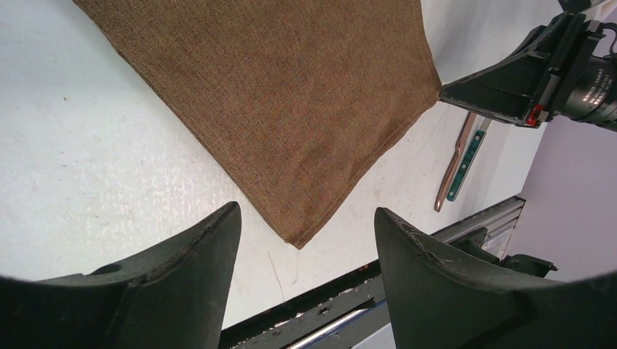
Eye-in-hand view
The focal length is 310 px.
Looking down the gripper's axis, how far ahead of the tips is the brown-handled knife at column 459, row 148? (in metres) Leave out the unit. 0.235
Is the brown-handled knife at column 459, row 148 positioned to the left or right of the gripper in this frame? right
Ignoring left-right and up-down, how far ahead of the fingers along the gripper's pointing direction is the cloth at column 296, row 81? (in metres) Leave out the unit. 0.127
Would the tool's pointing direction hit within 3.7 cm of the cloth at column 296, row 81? Yep
